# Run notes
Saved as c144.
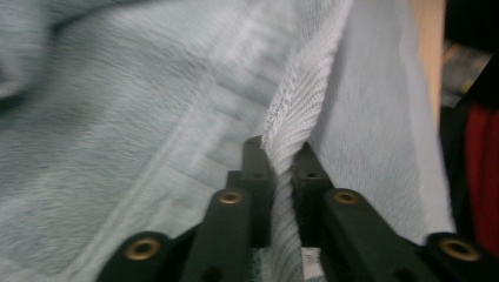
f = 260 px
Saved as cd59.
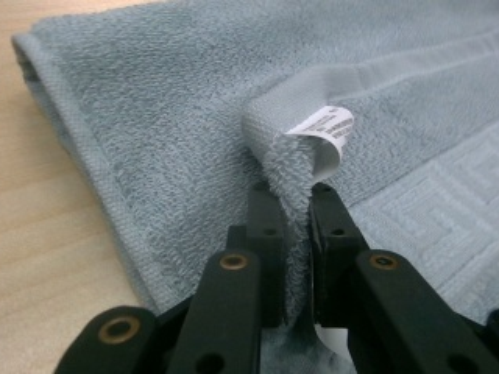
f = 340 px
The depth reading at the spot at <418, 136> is 160 mm.
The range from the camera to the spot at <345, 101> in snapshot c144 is 171 mm.
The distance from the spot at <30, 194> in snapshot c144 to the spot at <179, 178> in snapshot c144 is 59 mm.
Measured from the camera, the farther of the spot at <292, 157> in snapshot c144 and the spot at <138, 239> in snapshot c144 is the spot at <292, 157> in snapshot c144.
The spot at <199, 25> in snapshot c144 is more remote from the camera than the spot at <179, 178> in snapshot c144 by 60 mm.
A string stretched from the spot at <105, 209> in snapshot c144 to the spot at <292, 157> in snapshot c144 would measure 81 mm.
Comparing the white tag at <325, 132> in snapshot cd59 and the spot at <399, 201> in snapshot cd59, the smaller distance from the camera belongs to the white tag at <325, 132> in snapshot cd59.
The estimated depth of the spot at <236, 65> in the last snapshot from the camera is 136 mm.
